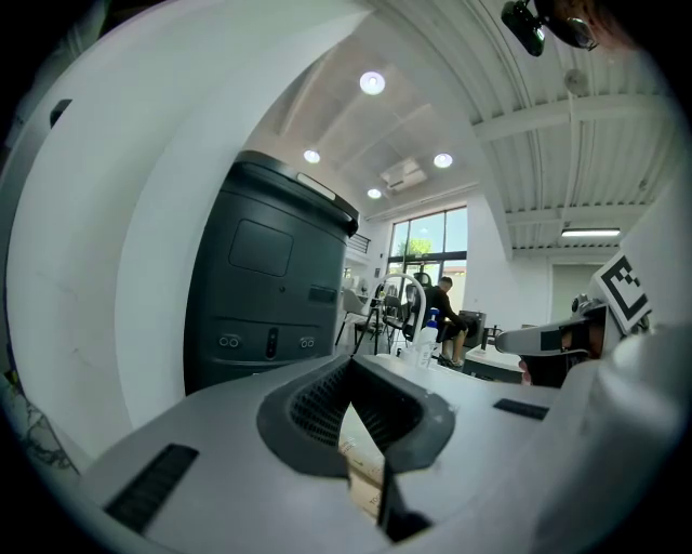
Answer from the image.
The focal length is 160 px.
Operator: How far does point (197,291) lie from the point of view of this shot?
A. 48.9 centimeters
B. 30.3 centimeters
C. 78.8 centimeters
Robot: B
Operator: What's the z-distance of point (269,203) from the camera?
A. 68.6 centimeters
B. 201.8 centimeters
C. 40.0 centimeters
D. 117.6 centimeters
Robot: C
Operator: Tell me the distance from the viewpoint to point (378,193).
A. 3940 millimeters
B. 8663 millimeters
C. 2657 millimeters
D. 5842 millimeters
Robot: D
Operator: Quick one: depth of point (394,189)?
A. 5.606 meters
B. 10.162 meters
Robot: A
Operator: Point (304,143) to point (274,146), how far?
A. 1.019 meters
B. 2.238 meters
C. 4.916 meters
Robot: A
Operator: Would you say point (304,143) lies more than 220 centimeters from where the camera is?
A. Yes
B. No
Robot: A
